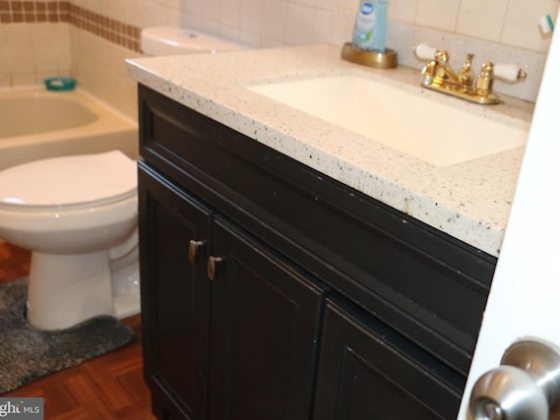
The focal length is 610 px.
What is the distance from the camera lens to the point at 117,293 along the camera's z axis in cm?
207

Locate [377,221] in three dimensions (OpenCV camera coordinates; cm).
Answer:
(13, 2, 79)

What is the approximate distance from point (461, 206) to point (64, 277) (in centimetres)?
146

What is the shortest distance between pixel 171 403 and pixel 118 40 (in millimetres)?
1628

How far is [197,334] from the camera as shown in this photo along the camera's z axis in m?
1.27

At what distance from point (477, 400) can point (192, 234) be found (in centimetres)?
87

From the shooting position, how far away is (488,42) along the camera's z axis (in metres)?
1.22

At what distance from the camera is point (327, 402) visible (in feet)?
3.09

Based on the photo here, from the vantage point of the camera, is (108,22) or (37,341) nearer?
(37,341)

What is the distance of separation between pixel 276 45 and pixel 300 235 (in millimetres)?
967

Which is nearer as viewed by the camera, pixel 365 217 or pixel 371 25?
pixel 365 217

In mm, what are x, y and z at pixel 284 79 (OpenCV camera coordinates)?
(10, -265, 1238)

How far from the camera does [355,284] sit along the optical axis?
0.85 metres

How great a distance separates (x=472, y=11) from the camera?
1232 millimetres

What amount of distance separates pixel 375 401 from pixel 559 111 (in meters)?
0.60

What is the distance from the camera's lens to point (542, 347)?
15.2 inches

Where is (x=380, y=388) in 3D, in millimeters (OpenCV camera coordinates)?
(138, 246, 841)

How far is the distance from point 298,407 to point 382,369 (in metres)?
0.24

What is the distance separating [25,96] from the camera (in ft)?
9.36

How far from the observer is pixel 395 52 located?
1.38 m

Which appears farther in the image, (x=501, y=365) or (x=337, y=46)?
(x=337, y=46)

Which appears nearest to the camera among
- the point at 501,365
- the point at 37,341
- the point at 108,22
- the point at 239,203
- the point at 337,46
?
the point at 501,365

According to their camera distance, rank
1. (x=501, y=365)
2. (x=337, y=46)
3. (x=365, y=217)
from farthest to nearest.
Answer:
(x=337, y=46) > (x=365, y=217) > (x=501, y=365)
